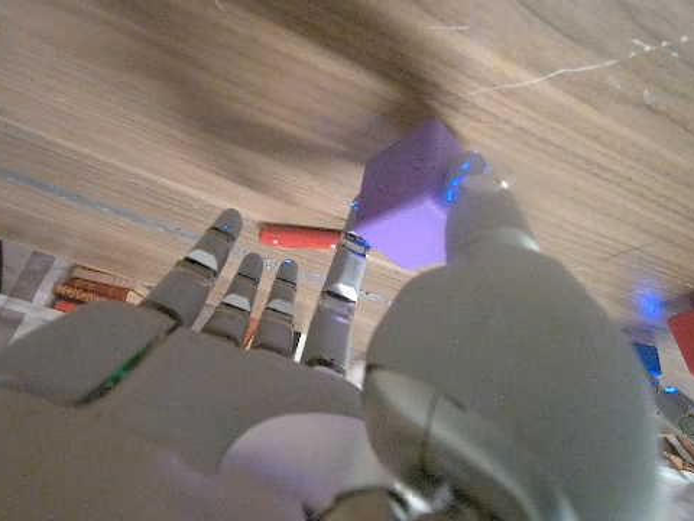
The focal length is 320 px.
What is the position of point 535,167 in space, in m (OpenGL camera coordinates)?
(0.095, 0.044, -0.178)

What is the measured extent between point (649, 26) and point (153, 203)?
31.2cm

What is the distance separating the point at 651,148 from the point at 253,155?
0.649 feet

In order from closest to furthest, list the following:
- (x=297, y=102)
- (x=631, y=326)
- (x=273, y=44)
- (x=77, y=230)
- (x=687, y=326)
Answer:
1. (x=273, y=44)
2. (x=297, y=102)
3. (x=687, y=326)
4. (x=631, y=326)
5. (x=77, y=230)

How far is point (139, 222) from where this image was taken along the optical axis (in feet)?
1.01

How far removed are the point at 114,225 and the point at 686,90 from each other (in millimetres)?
419

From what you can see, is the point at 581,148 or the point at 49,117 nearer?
the point at 581,148

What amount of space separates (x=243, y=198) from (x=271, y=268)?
115 millimetres

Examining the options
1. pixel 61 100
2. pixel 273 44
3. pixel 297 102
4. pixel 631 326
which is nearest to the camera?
pixel 273 44

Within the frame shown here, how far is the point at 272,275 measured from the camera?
361mm

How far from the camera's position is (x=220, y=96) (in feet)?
0.55

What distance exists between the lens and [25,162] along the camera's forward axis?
24.9 cm

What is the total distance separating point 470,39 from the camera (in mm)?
131

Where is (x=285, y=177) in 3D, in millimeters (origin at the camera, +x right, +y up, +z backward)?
(-42, 51, -214)

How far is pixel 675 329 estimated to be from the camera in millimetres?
261

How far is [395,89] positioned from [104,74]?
0.506 feet

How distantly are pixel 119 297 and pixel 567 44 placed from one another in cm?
59.2

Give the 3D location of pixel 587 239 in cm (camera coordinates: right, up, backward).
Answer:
(15.0, 1.2, -22.2)

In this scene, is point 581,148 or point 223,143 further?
point 223,143

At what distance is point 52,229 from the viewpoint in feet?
1.20

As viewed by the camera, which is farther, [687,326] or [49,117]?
[687,326]

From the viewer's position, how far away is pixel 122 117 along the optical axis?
190 mm

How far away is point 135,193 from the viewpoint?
10.34 inches
